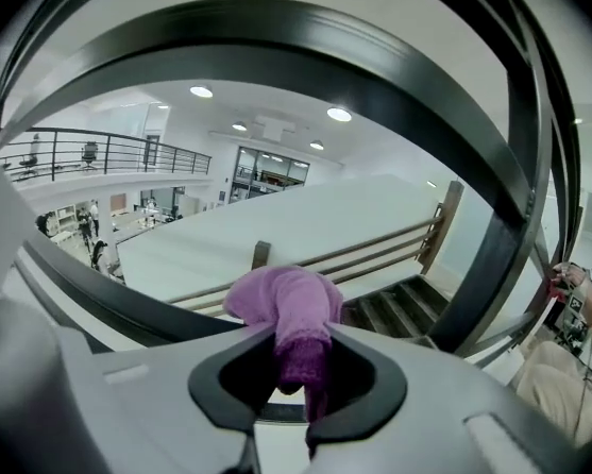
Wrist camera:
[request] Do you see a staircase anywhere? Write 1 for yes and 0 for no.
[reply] 1
